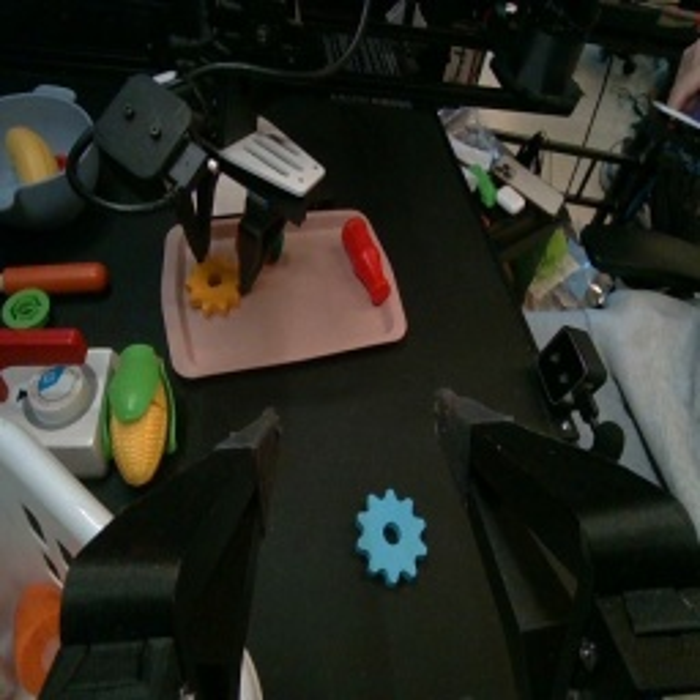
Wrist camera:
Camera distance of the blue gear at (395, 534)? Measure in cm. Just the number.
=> 32.5
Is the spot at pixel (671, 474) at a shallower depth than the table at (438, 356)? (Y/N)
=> N
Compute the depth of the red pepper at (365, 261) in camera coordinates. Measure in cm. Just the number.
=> 44.5
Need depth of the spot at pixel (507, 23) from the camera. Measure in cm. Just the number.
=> 82.2
